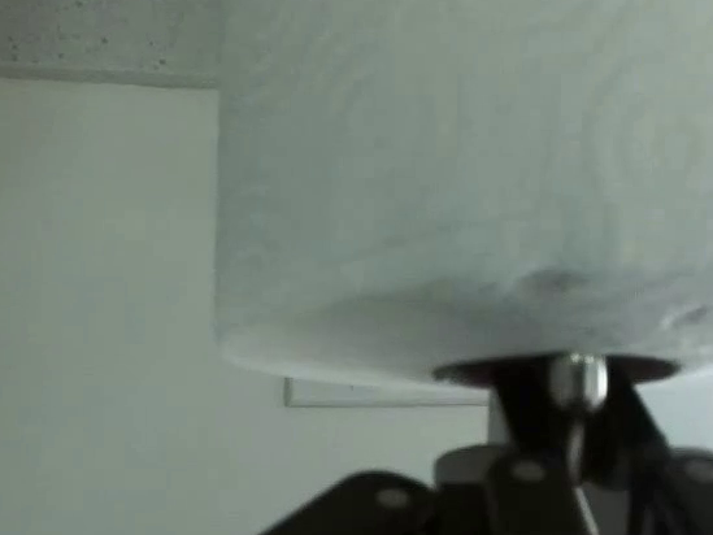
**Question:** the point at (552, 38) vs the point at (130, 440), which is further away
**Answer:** point at (130, 440)

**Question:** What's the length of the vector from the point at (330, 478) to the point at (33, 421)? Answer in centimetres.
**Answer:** 17.5

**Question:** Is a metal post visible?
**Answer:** yes

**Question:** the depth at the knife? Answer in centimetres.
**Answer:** not visible

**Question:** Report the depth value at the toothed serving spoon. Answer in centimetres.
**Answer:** toothed serving spoon not visible

